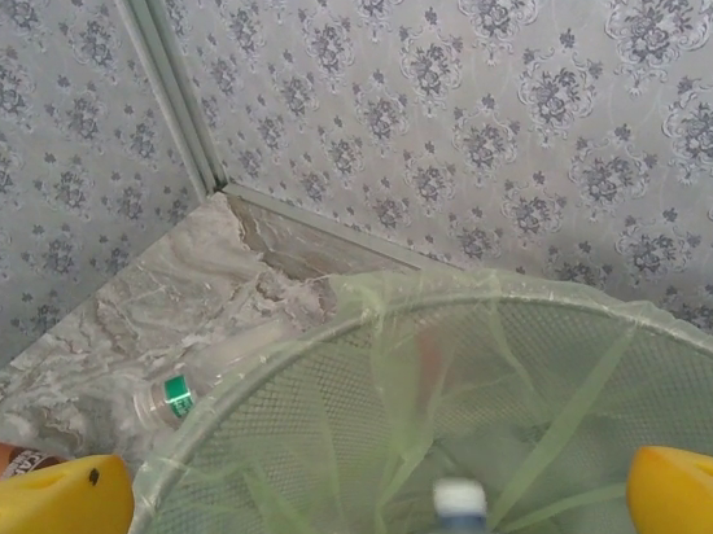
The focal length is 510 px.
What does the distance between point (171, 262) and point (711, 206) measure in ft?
1.932

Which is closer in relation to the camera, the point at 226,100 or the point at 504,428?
the point at 504,428

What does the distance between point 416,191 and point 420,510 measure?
0.345m

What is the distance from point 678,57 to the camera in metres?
0.347

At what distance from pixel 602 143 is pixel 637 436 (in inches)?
10.77

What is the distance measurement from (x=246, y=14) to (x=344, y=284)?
456 millimetres

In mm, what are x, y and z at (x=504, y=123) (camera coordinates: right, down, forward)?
(135, -130, 459)

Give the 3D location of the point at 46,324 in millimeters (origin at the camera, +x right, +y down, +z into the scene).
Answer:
(-403, 75, 664)

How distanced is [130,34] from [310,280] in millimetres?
368

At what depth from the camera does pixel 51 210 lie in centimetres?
62.1

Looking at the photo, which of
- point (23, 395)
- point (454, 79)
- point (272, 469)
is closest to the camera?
point (272, 469)

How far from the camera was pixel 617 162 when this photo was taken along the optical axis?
0.421 meters

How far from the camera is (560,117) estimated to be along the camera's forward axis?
425mm

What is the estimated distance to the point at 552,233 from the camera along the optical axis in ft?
1.668

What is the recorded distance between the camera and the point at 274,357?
0.198 meters

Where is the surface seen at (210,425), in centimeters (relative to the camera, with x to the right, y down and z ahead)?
(-5.3, 5.8, 18.5)

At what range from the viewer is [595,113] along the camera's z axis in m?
0.406

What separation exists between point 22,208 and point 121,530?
24.23 inches

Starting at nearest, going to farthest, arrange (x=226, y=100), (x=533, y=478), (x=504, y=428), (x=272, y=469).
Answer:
(x=272, y=469) → (x=504, y=428) → (x=533, y=478) → (x=226, y=100)

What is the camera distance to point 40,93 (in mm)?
566

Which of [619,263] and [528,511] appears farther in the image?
[619,263]

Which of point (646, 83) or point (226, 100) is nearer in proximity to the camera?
point (646, 83)

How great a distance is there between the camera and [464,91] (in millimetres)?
461
